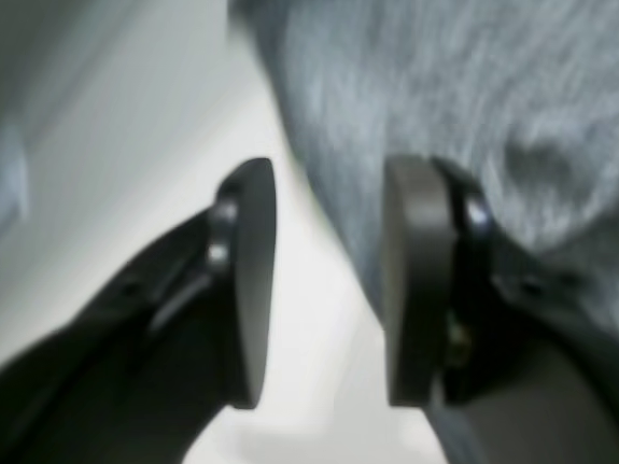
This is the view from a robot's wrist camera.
Operator: Work out how far the spot at pixel 215,158 is from the camera's viewpoint. Give it in inches. A rough figure will do. Answer in JSON.
Robot: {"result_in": 12}
Operator: Given 10 in, is the spot at pixel 615,148 nearer the camera than that? Answer in JSON.
Robot: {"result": true}
Operator: What is the distance between the camera and the spot at pixel 363,444, in inches? A rough figure will do. Answer in JSON.
Robot: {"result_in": 8}
Operator: Compute the depth of the spot at pixel 564,403 in camera coordinates. Give it in inches. A rough figure will do. Answer in JSON.
Robot: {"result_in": 3}
Operator: Which is further off, the spot at pixel 573,58 or the spot at pixel 297,264? Answer in JSON.
Robot: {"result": "spot at pixel 297,264"}
